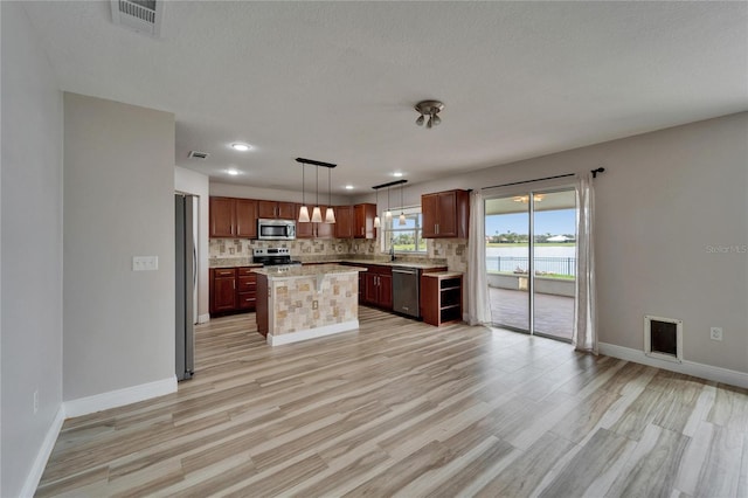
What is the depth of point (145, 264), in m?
2.729
